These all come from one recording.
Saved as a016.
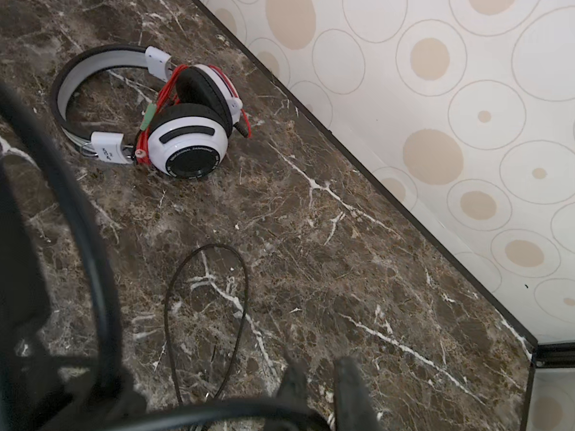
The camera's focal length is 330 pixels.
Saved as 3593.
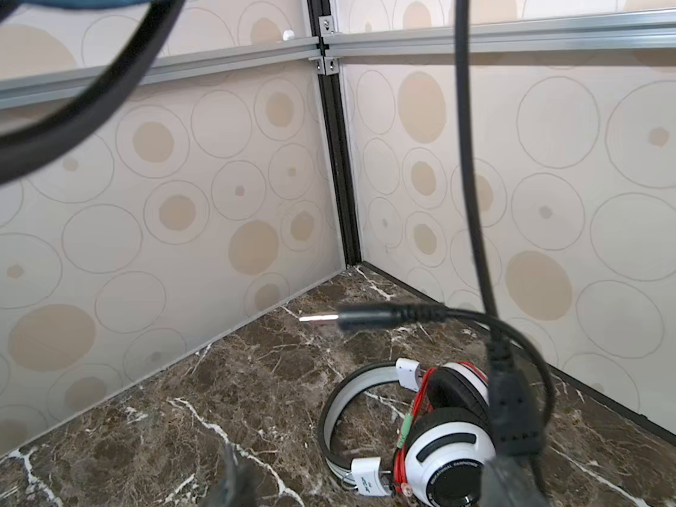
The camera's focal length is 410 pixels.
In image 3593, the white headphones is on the right.
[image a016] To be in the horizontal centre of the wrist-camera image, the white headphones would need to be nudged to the right.
